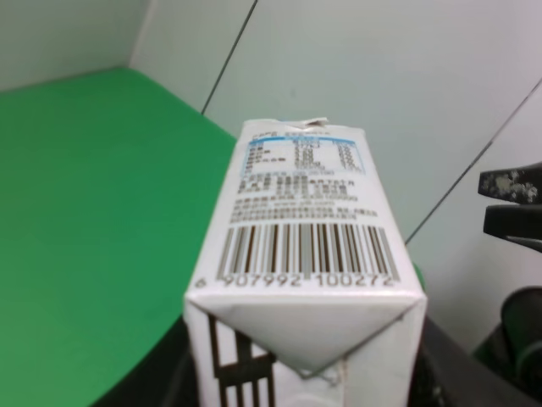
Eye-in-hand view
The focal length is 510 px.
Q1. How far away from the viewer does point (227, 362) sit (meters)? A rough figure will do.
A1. 0.08 m.

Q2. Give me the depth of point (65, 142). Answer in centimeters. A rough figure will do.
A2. 59 cm.

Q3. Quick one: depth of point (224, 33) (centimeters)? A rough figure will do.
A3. 88 cm.

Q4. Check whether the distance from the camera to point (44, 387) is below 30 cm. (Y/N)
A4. N.

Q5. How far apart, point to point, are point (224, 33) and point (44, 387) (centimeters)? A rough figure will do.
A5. 67 cm.

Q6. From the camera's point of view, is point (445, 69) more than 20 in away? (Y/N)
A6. Y.

